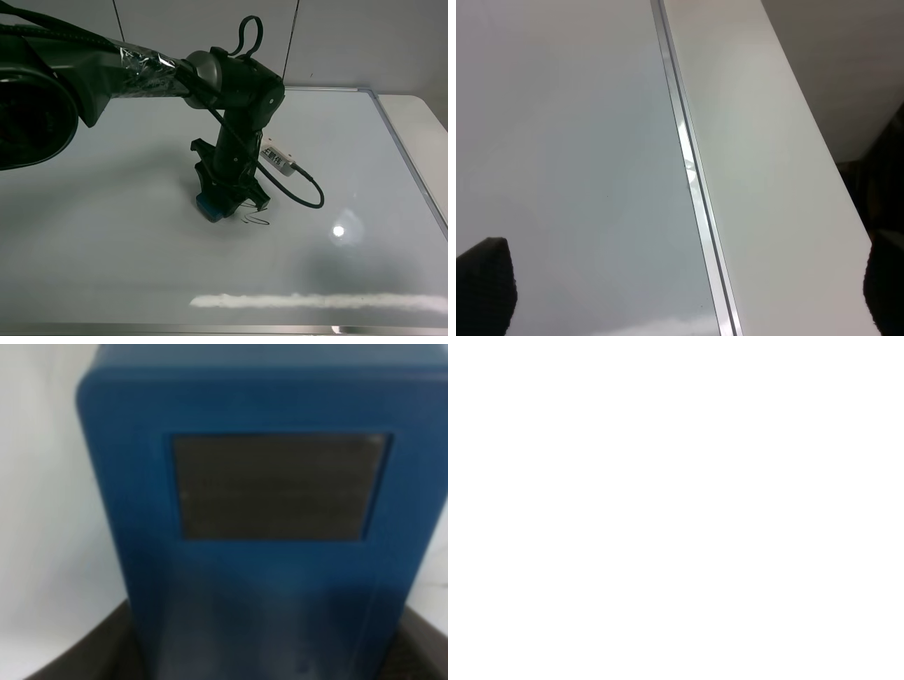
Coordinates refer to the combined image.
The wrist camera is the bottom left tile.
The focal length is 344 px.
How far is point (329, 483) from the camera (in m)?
0.057
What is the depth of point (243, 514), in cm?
6.1
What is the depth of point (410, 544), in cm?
6.3
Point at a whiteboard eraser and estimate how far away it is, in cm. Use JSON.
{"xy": [265, 554], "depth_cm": 6.6}
